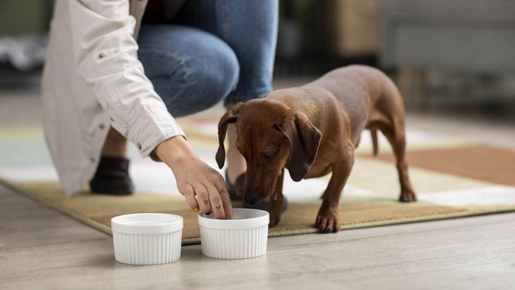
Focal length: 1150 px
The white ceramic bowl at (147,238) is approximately 0.1 metres in width.
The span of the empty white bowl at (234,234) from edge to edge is 0.1 metres.
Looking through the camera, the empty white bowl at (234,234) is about 1.5 metres away.
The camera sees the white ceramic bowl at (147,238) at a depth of 1.5 metres.
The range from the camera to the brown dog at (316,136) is 1.6 metres.
